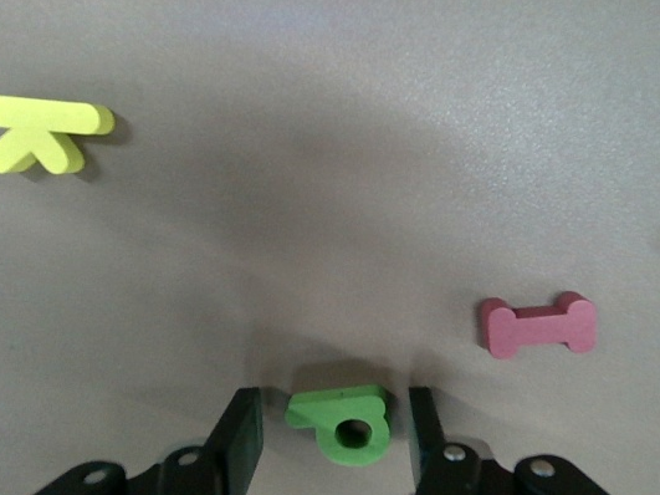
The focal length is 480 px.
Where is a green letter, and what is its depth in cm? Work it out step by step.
Position in the image: (342, 420)
Endpoints: (334, 388), (341, 464)
Span in pixels = sqrt((341 - 334)^2 + (464 - 388)^2) = 76 px
True span ≈ 2.4 cm
Depth = focal length * true span / span in pixels = 480 * 2.4 / 76 = 15.2 cm
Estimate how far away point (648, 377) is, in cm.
15.1
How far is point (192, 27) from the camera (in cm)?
13.6
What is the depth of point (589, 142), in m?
0.138
